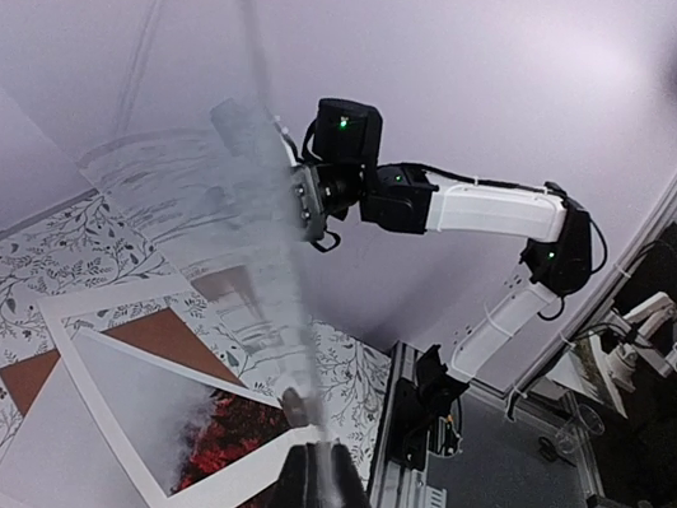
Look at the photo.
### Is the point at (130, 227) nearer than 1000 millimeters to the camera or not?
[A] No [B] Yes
B

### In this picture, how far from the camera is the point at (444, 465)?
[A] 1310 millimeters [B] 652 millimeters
B

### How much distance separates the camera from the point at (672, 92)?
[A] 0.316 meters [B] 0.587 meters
B

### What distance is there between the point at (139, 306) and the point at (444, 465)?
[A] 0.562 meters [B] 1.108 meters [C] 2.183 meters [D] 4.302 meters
A

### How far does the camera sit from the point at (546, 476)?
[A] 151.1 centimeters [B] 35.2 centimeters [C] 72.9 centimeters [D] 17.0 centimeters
C

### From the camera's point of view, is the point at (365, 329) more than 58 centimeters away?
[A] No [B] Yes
B

